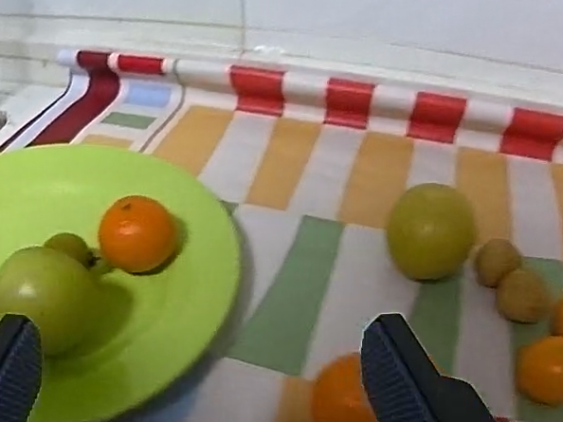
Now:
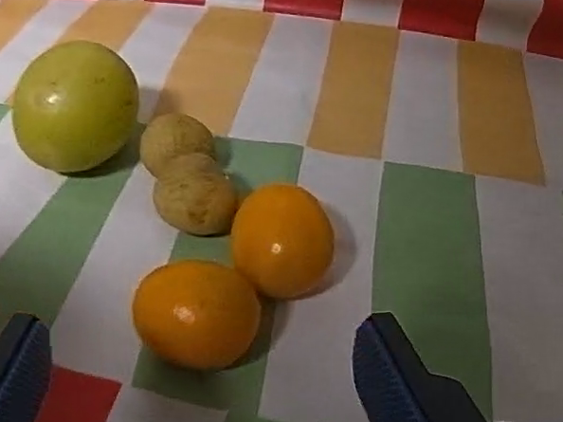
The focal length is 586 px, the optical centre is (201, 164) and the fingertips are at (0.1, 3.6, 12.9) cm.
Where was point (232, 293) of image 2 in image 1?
out of view
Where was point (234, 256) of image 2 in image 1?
out of view
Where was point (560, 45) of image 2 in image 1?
out of view
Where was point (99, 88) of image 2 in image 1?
[457, 220]
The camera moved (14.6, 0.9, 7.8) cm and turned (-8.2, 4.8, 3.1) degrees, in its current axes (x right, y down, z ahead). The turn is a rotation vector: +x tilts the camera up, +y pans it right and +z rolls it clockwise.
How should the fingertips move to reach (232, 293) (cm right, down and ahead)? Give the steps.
In image 1: out of view, so can't triangulate
Depth ≈ 15.5 cm
Right of the camera = (x − centre x) × depth ÷ focal length = (232 − 201) × 15.5 ÷ 586 = 0.8 cm
Down from the camera = (y − centre y) × depth ÷ focal length = (293 − 164) × 15.5 ÷ 586 = 3.4 cm
From the fingertips = (right, down, depth) − fingertips = (0.8, 3.4, 15.5) − (0.1, 3.6, 12.9) = (0.7, -0.2, 2.6) cm
If I closed now, would that point be between the fingertips? no
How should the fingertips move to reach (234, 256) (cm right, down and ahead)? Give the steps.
In image 1: out of view, so can't triangulate
Depth ≈ 17.6 cm
Right of the camera = (x − centre x) × depth ÷ focal length = (234 − 201) × 17.6 ÷ 586 = 1.0 cm
Down from the camera = (y − centre y) × depth ÷ focal length = (256 − 164) × 17.6 ÷ 586 = 2.8 cm
From the fingertips = (right, down, depth) − fingertips = (1.0, 2.8, 17.6) − (0.1, 3.6, 12.9) = (0.9, -0.8, 4.7) cm
If I closed now, would that point be between the fingertips? no
